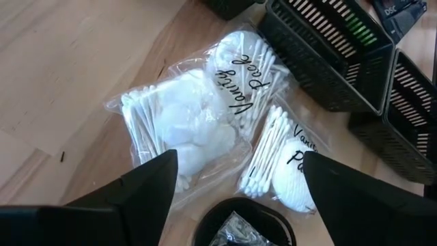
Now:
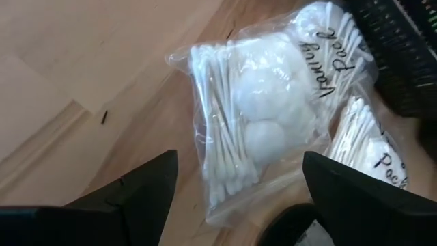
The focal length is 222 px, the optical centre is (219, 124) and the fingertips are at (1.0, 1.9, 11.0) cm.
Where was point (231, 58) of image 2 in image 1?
[152, 101]
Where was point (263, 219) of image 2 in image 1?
[199, 214]
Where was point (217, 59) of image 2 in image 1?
[140, 104]
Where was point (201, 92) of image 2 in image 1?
[132, 130]
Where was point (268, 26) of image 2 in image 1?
[191, 61]
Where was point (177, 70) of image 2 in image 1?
[114, 112]
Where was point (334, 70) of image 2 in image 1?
[251, 88]
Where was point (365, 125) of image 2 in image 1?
[282, 129]
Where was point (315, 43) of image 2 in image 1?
[231, 69]
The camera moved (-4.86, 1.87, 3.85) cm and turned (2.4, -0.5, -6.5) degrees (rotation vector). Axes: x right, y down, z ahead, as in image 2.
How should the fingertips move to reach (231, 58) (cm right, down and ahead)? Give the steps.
Match in image 1: (152, 101)
Lens distortion: small
With the camera's turn undone = (152, 101) rotated by (-2.4, 0.5, 6.5) degrees = (157, 103)
Shift in x = 157 - 231 = -74 px
Pixels from centre = 157 - 219 = -62 px
Depth = (focal length * move right - pixels from centre * move ahead) / shift = (222 * (-4.86) - (-62) * 3.85) / (-74) = (-1078.92 - (-238.7)) / (-74) = -840.22 / (-74) = 11.4 cm
Right of the camera = (x - centre x) * depth / focal length = (231 - 219) * 11.4 / 222 = 0.6 cm
Down from the camera = (y - centre y) * depth / focal length = (58 - 124) * 11.4 / 222 = -3.4 cm
From the fingertips = (right, down, depth) - fingertips = (0.6, -3.4, 11.4) - (1.0, 1.9, 11.0) = (-0.4, -5.3, 0.4) cm
Between the fingers? no
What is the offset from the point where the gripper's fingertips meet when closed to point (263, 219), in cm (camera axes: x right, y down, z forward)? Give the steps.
Match in image 1: (199, 214)
Lens distortion: small
With the camera's turn undone = (199, 214) rotated by (-2.4, 0.5, 6.5) degrees = (190, 222)
Shift in x = 190 - 263 = -73 px
Pixels from centre = 190 - 219 = -29 px
Depth = (focal length * move right - pixels from centre * move ahead) / shift = (222 * (-4.86) - (-29) * 3.85) / (-73) = (-1078.92 - (-111.65)) / (-73) = -967.27 / (-73) = 13.3 cm
Right of the camera = (x - centre x) * depth / focal length = (263 - 219) * 13.3 / 222 = 2.6 cm
Down from the camera = (y - centre y) * depth / focal length = (219 - 124) * 13.3 / 222 = 5.7 cm
From the fingertips = (right, down, depth) - fingertips = (2.6, 5.7, 13.3) - (1.0, 1.9, 11.0) = (1.6, 3.8, 2.3) cm
Between the fingers? no
